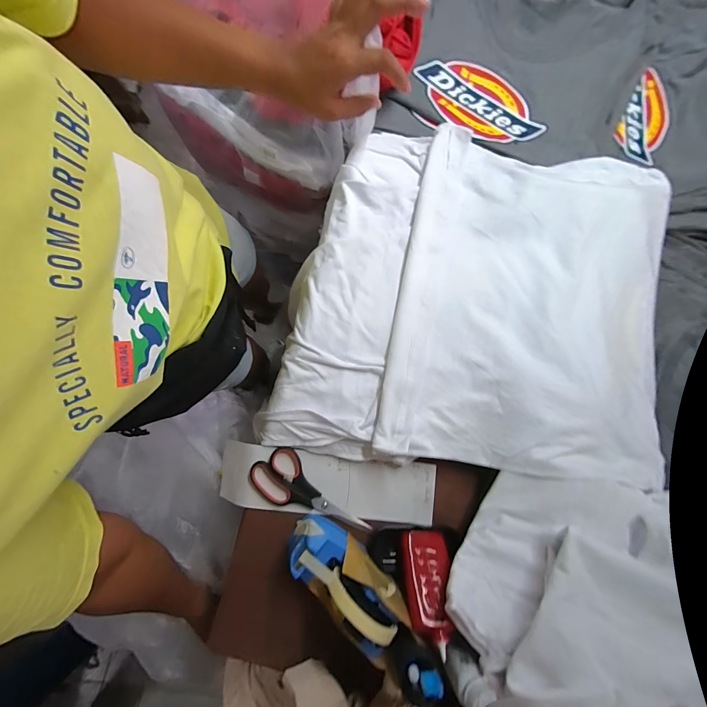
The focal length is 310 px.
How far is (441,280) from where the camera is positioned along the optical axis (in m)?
0.451

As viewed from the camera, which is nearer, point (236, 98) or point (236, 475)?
point (236, 475)

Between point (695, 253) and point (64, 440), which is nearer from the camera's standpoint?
point (64, 440)

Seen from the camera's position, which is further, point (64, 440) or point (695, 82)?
point (695, 82)

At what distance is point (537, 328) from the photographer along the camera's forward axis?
1.392ft

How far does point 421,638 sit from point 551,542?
0.181 meters

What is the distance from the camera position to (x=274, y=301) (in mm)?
1193

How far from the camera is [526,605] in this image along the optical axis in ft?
1.132

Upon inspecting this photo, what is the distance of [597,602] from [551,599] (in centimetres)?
4.3

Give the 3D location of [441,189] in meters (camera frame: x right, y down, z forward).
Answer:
(0.131, -0.244, 0.467)

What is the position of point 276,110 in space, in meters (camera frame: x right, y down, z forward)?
(-0.124, -0.391, 0.504)

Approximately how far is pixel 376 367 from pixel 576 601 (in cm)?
32.2

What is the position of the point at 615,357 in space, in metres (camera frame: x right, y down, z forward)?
(0.354, 0.006, 0.424)

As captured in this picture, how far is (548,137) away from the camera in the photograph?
1.705 ft

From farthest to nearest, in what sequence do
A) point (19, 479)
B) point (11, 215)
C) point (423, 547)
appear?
1. point (423, 547)
2. point (19, 479)
3. point (11, 215)

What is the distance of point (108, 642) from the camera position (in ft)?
1.445

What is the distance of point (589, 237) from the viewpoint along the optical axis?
1.434ft

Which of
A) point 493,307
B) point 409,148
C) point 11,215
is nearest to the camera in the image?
point 11,215

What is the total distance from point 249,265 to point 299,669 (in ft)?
1.975

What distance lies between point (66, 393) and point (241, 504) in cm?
28.6

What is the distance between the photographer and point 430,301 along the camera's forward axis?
446 mm

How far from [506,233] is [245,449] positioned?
484mm

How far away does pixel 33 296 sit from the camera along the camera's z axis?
0.540 feet
